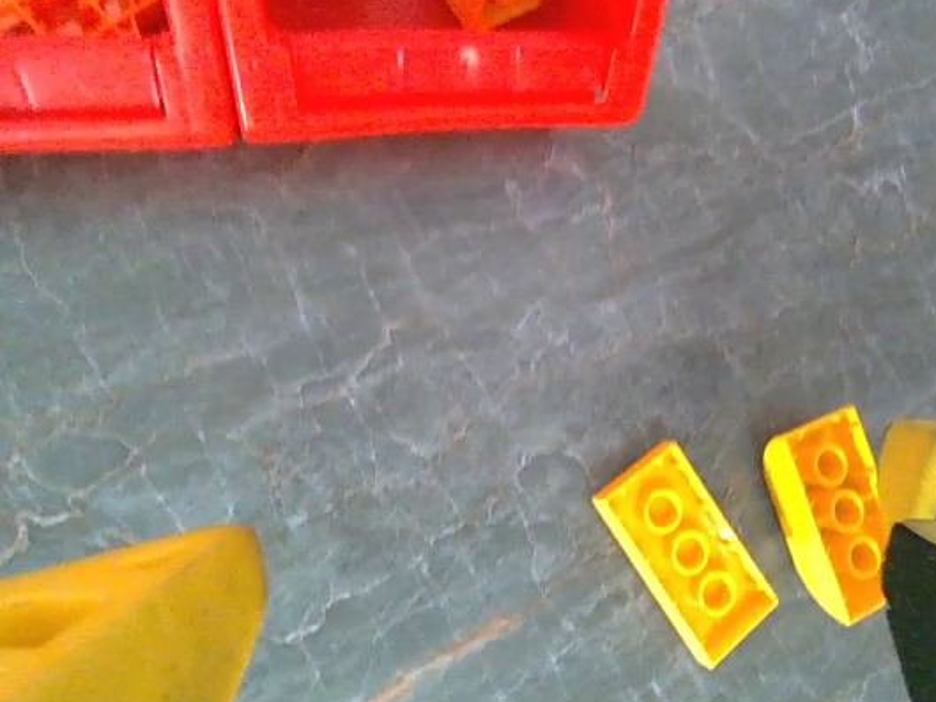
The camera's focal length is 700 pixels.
Width-wise, the yellow lego at pixel <690, 557> comes in at 33 mm.
In camera coordinates, the red tray at pixel <328, 66> has a depth of 183 mm.
The length of the yellow lego at pixel <690, 557> is about 65 mm.
The vector from the yellow lego at pixel <690, 557> to the red tray at pixel <328, 66> has a length of 183 mm.
